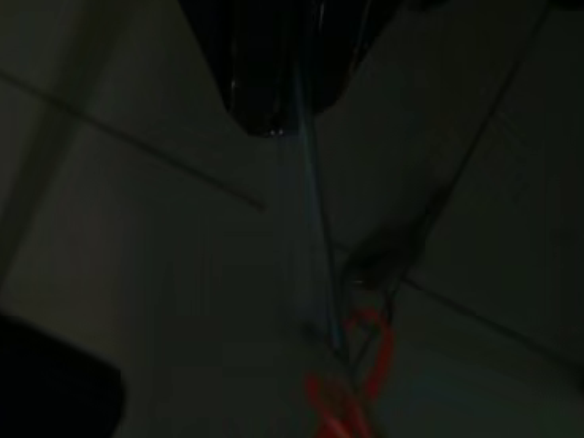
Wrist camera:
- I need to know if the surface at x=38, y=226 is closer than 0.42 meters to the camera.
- no
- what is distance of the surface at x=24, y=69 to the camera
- 0.695 meters
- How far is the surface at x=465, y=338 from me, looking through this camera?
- 0.728 meters
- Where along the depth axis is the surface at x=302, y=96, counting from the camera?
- 0.090 meters
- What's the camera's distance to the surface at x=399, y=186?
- 0.701 meters
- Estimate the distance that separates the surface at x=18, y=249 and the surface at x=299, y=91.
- 0.690 meters
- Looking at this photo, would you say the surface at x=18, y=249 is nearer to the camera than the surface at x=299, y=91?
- no
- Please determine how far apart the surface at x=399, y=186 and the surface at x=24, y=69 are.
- 0.437 meters
